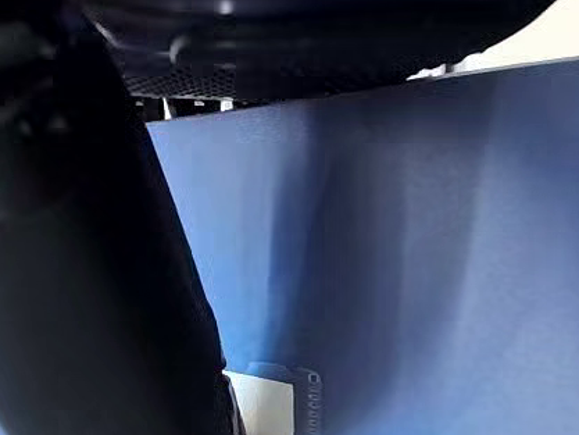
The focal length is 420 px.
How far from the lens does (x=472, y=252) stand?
8.6cm

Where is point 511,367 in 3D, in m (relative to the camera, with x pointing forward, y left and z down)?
(0.087, -0.043, 0.029)

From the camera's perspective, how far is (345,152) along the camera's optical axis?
93 mm

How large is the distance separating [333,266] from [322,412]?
3.3 centimetres

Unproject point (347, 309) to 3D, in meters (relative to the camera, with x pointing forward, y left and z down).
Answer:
(0.095, -0.013, 0.020)

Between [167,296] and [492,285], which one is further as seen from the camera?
[492,285]

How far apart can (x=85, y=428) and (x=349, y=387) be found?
56mm

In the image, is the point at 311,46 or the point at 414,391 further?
the point at 414,391

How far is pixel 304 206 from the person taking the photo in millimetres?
96

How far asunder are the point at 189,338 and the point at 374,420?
50 mm

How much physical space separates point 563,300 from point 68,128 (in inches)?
3.52

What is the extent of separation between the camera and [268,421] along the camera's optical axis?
0.10 metres

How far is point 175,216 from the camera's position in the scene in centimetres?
6.9

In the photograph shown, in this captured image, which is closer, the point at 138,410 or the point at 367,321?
the point at 138,410

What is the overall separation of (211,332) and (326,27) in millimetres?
54

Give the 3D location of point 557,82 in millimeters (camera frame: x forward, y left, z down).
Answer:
(81, -48, -24)

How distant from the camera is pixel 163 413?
61 millimetres

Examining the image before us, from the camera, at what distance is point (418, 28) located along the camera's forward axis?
7.0cm

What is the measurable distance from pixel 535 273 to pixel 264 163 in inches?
2.28

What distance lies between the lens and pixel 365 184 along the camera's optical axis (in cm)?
9.2

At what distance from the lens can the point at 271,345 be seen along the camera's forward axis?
0.328 ft
